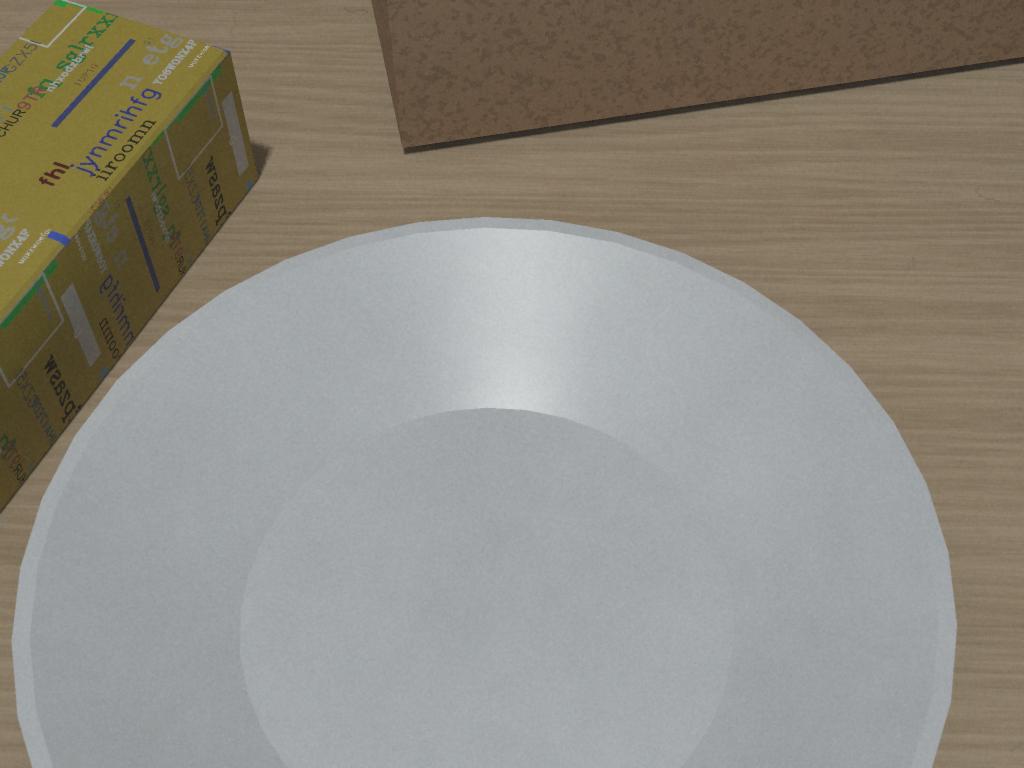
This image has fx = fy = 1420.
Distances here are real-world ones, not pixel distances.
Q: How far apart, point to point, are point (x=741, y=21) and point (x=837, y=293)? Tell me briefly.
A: Somewhere around 67 millimetres.
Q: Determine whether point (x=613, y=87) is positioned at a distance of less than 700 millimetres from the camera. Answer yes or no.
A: yes
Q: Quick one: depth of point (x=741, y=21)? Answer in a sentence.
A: Its depth is about 324 millimetres.
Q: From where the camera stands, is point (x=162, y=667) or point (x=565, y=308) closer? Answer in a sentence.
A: Point (x=162, y=667) sits closer.
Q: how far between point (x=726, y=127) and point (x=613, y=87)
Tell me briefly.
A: Roughly 30 millimetres.
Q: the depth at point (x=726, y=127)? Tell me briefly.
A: 342 millimetres.
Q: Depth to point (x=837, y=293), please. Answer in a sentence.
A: It's 311 millimetres away.
